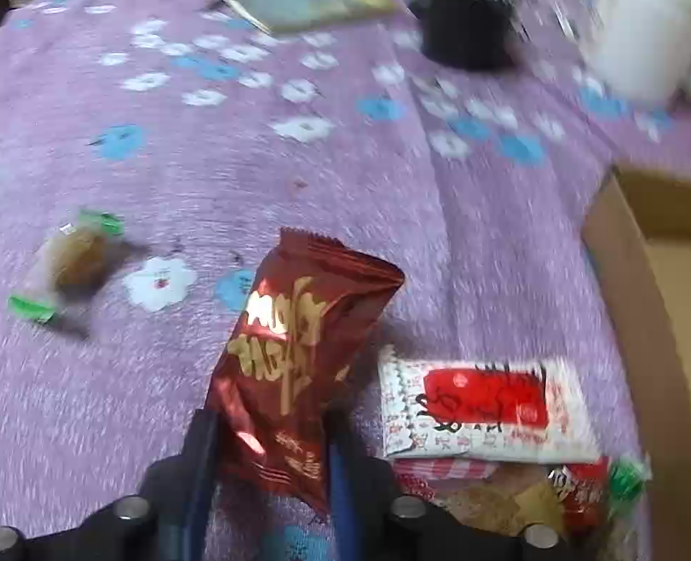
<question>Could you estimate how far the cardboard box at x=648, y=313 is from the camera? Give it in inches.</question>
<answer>Roughly 5.0 in.</answer>
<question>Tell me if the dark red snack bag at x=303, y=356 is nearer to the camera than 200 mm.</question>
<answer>yes</answer>
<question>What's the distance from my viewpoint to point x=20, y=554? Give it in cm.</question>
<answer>Estimated at 5.0 cm.</answer>
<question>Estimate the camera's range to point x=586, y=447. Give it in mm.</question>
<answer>Somewhere near 118 mm.</answer>
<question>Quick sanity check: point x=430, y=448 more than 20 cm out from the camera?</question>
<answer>no</answer>
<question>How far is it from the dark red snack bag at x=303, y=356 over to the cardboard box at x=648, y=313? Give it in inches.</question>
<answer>Around 4.7 in, point to point.</answer>
